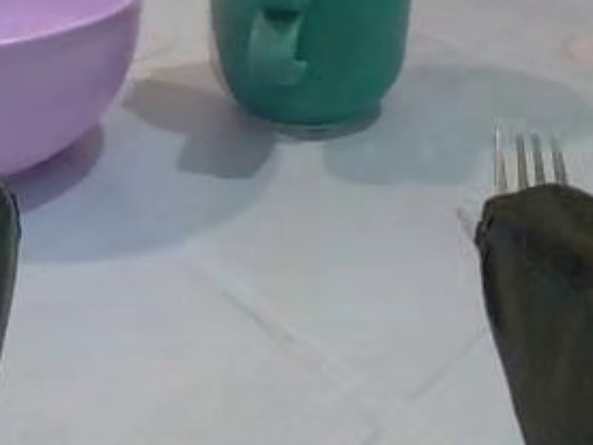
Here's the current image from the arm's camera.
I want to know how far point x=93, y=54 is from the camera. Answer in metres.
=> Approximately 0.251 metres.
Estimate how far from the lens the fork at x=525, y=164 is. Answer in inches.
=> Approximately 12.9 inches.
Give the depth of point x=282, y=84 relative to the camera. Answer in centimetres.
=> Approximately 30.4 centimetres.
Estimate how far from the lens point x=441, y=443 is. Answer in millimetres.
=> Approximately 207 millimetres.
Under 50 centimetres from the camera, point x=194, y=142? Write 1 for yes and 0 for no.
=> 1
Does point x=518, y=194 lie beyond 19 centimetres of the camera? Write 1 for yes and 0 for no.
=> 0
